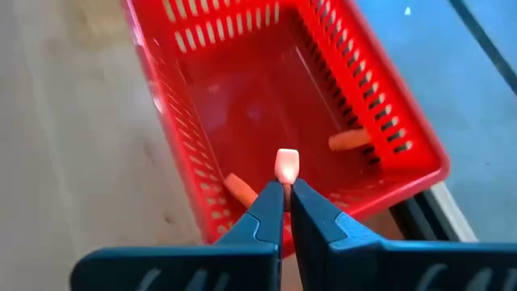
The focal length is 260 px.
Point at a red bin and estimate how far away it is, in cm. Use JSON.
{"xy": [194, 48], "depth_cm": 18.3}
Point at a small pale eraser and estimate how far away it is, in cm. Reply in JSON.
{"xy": [287, 164], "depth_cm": 10.6}
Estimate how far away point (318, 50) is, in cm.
18.0
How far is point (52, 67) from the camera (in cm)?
18.0
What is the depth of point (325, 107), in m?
0.183
